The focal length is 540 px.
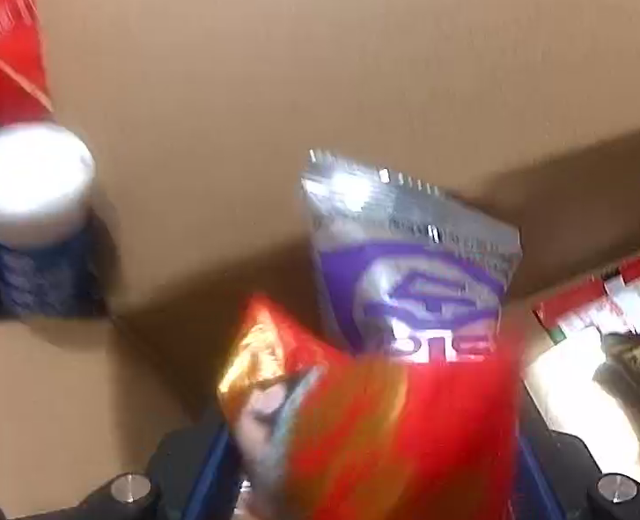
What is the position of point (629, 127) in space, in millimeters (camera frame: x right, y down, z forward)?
(102, -44, 154)

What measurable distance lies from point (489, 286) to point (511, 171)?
0.05 metres

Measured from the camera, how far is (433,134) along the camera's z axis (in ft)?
0.49

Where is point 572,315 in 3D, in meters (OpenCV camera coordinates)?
(0.103, 0.023, 0.204)

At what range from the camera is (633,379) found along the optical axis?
14.4cm

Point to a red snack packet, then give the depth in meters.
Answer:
(405, 466), 0.077 meters

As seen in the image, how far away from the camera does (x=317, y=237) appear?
0.451ft

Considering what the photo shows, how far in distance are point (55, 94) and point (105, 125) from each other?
0.065 ft

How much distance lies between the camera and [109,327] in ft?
0.47

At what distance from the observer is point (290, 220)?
0.486ft

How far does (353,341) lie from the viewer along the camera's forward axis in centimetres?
12.3

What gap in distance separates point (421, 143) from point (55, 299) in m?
0.11

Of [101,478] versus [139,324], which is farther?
[139,324]

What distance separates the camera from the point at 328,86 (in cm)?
14.6

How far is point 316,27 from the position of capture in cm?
14.4

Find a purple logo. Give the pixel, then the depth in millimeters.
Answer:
(415, 264), 122 millimeters

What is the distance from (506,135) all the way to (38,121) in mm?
141

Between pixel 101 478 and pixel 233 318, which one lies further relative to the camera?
pixel 233 318

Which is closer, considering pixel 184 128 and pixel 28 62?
pixel 184 128
